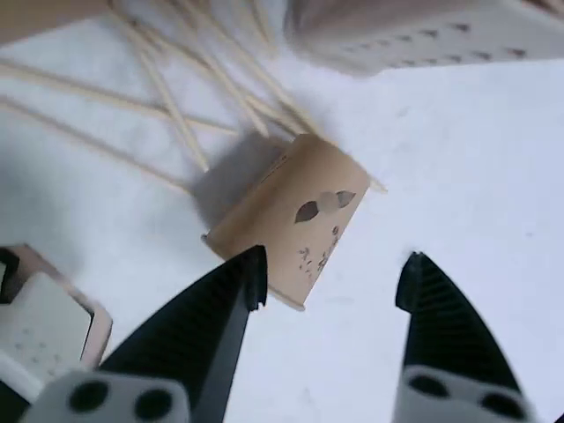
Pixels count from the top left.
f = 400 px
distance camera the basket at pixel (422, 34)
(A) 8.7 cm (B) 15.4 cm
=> (B) 15.4 cm
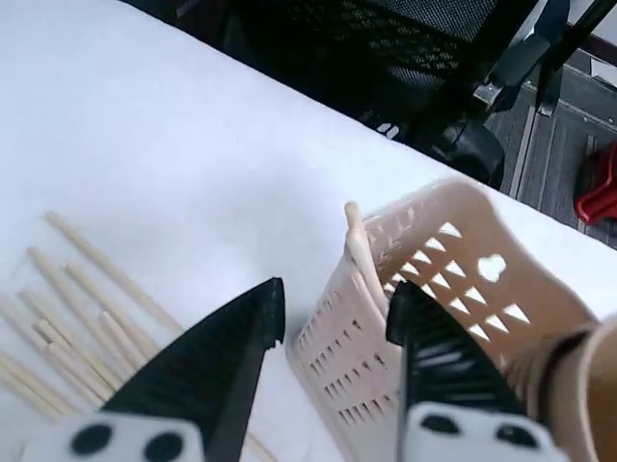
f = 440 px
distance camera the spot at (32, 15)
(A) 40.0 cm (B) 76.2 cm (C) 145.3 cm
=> (A) 40.0 cm
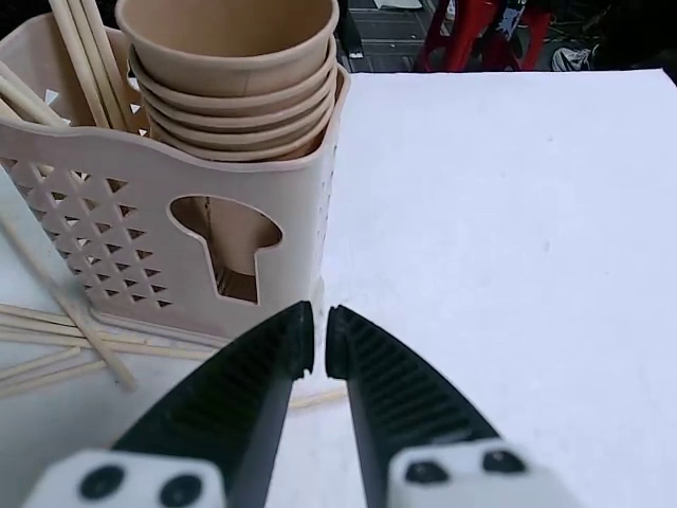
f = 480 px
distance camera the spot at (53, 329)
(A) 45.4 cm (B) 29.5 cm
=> (B) 29.5 cm
